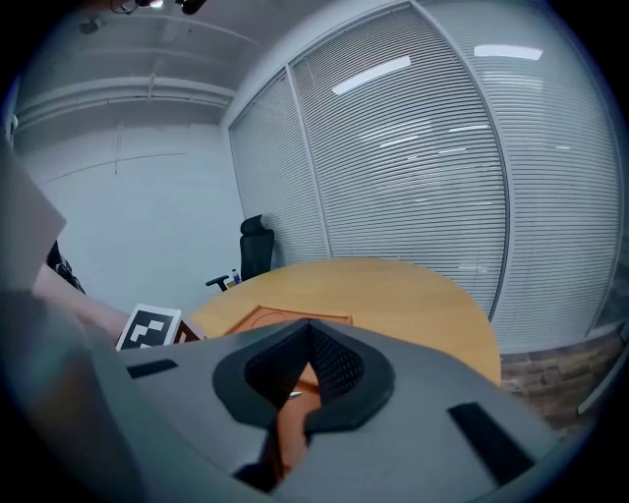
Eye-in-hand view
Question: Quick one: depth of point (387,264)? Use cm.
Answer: Around 65.6 centimetres.

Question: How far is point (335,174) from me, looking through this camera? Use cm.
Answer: That's 88.8 centimetres.

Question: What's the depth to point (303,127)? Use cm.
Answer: It's about 89.3 centimetres away.

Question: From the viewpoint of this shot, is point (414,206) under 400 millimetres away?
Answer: no

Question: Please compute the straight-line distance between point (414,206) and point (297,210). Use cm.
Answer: Close to 83.4 centimetres.

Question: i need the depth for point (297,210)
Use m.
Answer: It's 1.179 metres away.

